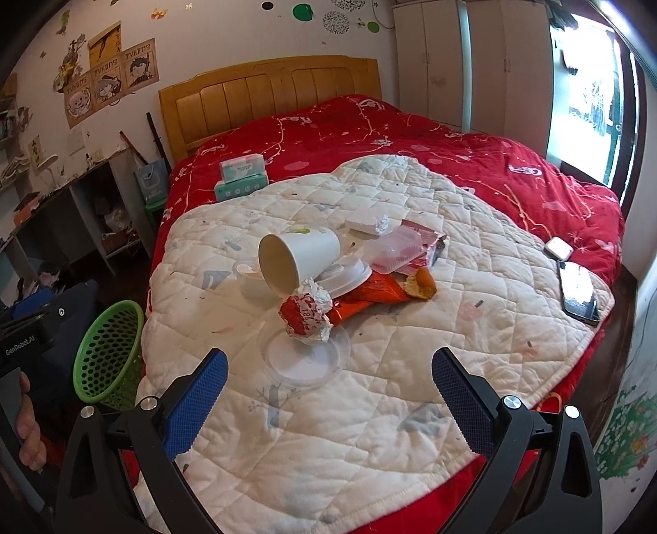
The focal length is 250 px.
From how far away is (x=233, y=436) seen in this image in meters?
0.19

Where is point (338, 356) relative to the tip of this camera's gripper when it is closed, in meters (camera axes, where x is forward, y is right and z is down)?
(0.126, 0.010, 0.044)

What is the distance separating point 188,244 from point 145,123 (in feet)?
5.58

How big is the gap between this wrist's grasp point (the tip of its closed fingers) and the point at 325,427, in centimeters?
10.7

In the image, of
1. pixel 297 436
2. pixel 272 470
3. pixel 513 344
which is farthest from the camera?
pixel 513 344

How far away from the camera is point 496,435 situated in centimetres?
5.4

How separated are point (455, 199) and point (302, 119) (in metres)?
1.29

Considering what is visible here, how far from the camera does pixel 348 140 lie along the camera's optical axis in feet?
3.67

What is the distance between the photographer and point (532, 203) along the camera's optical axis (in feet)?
1.71

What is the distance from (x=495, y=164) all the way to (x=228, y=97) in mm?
1695

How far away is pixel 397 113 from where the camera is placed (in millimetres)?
1360

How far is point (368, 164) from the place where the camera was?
694mm

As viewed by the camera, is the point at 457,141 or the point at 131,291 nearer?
the point at 457,141

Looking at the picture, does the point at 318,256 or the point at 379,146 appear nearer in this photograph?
the point at 318,256

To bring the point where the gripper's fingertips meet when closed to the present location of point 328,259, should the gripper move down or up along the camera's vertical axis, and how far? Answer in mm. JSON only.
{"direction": "up", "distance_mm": 61}

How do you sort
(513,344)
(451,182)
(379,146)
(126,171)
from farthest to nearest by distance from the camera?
1. (126,171)
2. (379,146)
3. (451,182)
4. (513,344)

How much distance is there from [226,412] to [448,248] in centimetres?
39.4

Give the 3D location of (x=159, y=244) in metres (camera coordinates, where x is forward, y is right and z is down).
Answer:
(0.669, -0.533, -0.112)

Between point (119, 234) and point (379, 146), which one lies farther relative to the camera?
point (119, 234)

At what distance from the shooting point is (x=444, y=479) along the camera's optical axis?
0.14 meters

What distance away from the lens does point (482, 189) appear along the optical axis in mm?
593

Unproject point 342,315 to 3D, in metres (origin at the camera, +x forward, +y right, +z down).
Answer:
(0.270, 0.016, 0.038)

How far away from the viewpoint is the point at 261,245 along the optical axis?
0.912 ft

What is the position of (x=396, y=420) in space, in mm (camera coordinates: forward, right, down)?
(199, 62, 127)

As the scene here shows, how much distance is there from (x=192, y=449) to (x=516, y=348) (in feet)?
1.18

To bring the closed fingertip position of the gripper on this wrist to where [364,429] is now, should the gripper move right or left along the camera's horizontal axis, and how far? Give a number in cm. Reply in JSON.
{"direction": "right", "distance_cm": 3.1}

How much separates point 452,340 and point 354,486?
174mm
